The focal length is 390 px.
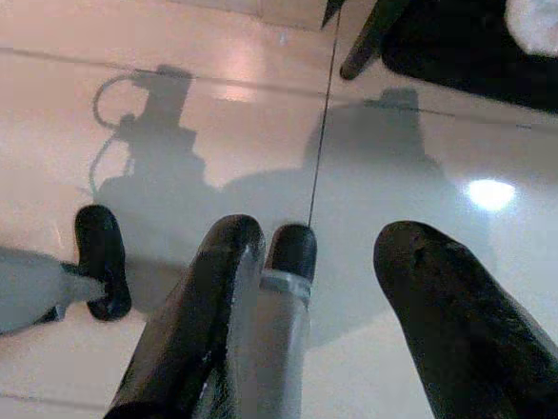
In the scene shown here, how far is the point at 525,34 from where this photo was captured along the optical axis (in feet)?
1.23

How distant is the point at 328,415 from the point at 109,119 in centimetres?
60.1

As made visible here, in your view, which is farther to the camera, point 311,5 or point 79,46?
point 79,46

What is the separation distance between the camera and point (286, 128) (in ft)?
2.02

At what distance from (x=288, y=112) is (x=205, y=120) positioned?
5.33 inches

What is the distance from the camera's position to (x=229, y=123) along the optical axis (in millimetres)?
620

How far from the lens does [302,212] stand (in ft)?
2.03

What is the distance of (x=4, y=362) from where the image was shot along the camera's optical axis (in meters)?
0.65

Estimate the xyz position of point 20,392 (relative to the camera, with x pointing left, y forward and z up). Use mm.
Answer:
(430, 645, -305)

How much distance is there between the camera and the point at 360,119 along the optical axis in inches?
24.06

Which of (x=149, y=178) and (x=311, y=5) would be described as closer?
(x=311, y=5)

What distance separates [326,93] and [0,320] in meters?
0.51

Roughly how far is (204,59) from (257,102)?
0.11m

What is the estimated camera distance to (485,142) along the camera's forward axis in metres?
0.61

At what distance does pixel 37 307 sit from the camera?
0.41 metres

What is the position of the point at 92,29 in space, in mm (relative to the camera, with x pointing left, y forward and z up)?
(300, 624, 290)

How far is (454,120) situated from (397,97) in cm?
9.9

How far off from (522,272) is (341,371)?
337 millimetres

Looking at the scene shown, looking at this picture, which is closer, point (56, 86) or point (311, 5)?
point (311, 5)

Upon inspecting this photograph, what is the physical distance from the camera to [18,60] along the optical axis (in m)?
0.63

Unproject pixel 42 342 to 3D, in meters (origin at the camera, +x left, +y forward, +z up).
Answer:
(0.393, 0.642, -0.221)
